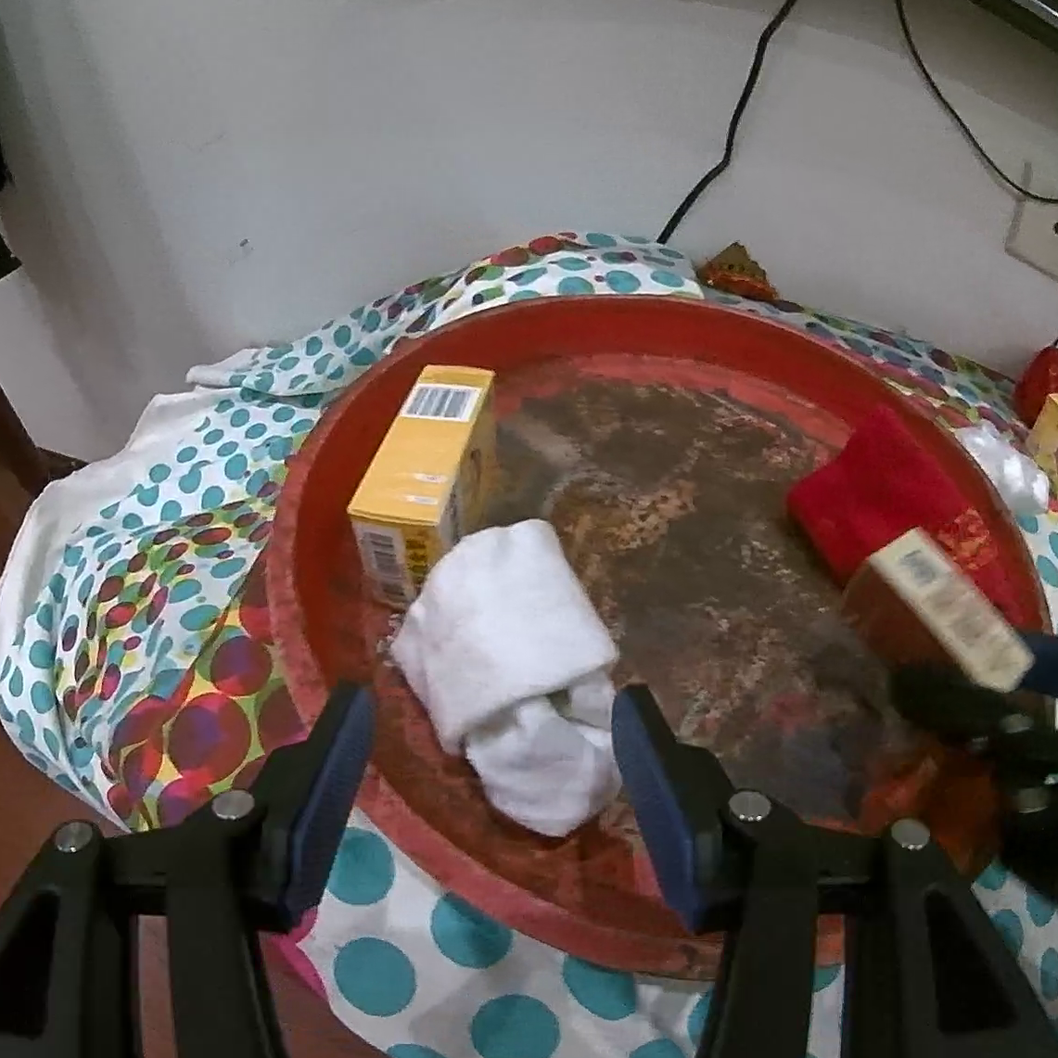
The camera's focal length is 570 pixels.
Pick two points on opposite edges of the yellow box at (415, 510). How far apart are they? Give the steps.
Physical size ≈ 9.7 cm
Edges: (372, 592), (490, 371)
Size in the image = √((490 - 372)² + (592 - 371)²) = 251 px
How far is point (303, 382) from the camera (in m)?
0.539
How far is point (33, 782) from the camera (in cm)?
67.0
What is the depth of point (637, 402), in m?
0.292
